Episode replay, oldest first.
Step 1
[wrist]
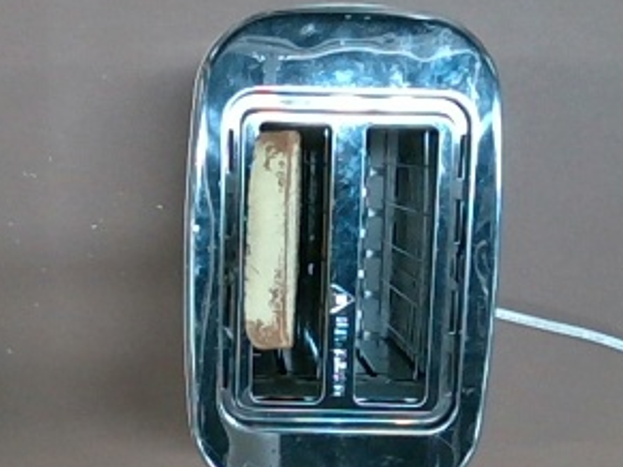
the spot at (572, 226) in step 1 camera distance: 60.4 cm.
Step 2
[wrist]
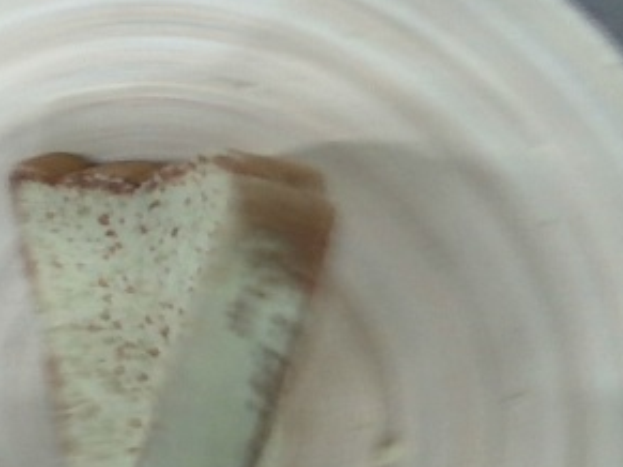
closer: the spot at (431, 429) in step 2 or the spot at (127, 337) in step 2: The spot at (127, 337) in step 2.
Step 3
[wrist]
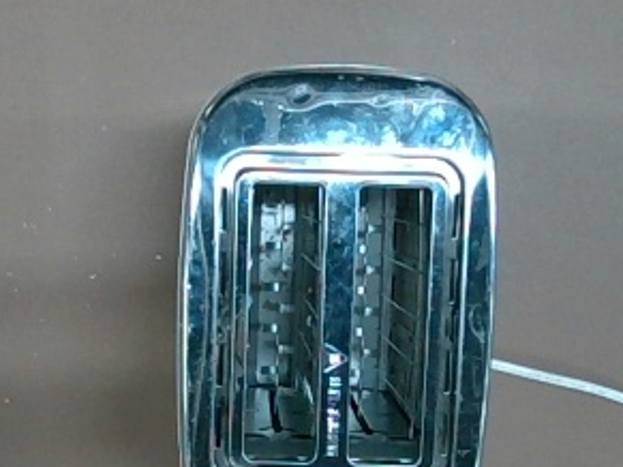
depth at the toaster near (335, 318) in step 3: 40.8 cm.
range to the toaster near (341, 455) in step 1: 41.6 cm.
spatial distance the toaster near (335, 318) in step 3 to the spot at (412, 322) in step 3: 6.4 cm.
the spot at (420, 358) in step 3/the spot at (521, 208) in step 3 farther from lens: The spot at (521, 208) in step 3.
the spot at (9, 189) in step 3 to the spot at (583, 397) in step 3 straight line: 43.1 cm.
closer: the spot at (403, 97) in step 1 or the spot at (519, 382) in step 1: The spot at (403, 97) in step 1.
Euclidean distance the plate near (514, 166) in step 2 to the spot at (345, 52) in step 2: 4.7 cm.
